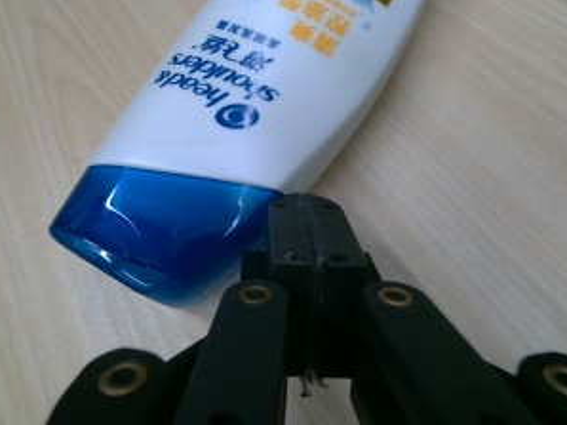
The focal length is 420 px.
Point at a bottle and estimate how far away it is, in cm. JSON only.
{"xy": [267, 82], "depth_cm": 11.5}
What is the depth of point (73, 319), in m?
0.125
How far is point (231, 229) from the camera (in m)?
0.093
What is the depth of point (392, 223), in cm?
11.8
